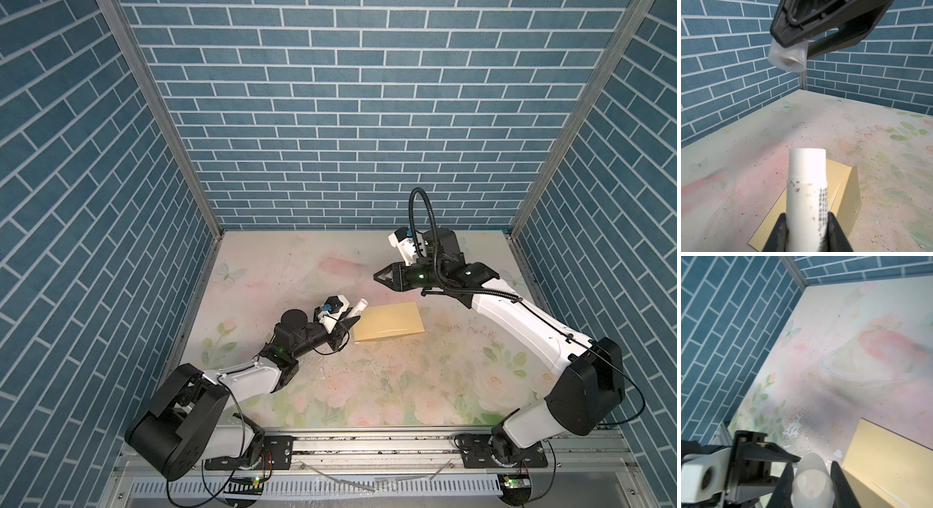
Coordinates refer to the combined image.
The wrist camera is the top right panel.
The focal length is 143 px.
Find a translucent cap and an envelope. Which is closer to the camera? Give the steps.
Translucent cap: at (787, 56), depth ≈ 9.9 cm
Envelope: at (845, 190), depth ≈ 29.3 cm
Comparison: 9.9 < 29.3
Closer: translucent cap
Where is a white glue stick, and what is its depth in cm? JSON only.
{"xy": [807, 184], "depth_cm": 7.7}
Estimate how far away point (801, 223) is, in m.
0.07
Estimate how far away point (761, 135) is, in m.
0.46
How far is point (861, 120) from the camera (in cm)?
50.9
